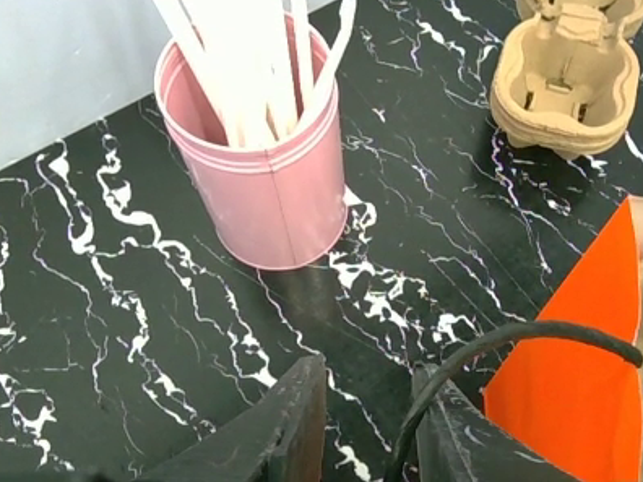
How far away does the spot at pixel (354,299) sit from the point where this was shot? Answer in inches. Roughly 18.7 inches from the viewpoint.
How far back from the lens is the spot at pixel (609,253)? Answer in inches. About 8.4 inches from the camera.
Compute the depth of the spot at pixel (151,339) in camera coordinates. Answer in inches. Roughly 18.6 inches from the viewpoint.
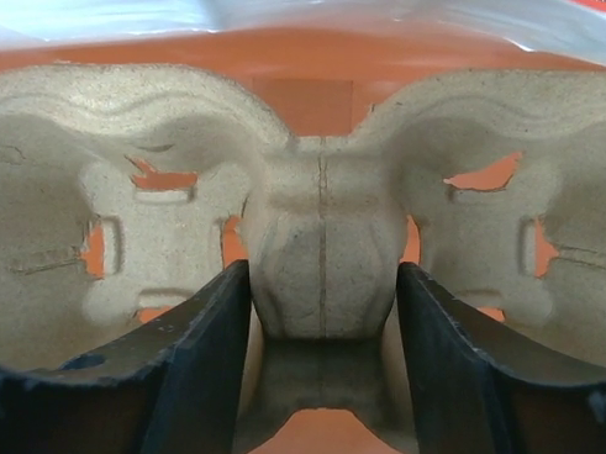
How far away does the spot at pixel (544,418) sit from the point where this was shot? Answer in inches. Roughly 1.9 inches from the viewpoint.
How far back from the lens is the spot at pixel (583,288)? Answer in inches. About 5.8 inches from the camera.
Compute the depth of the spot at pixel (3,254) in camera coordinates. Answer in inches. Roughly 5.5 inches from the viewpoint.
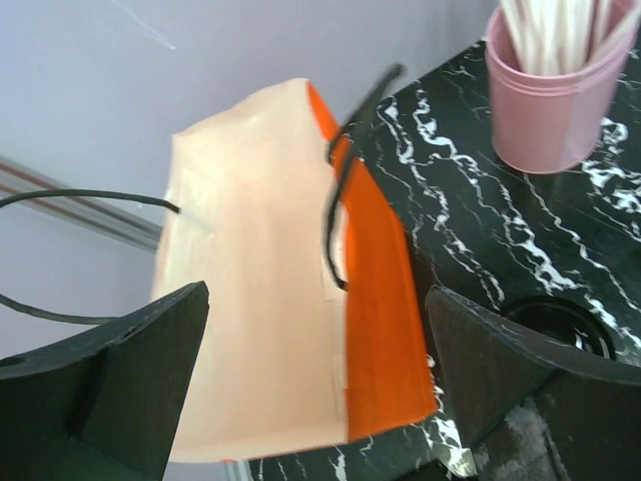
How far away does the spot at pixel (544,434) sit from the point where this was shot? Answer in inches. Roughly 2.9 inches from the viewpoint.
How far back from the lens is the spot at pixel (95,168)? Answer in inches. About 18.7 inches from the camera.
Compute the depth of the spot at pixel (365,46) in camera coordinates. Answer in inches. Roughly 18.1 inches from the viewpoint.
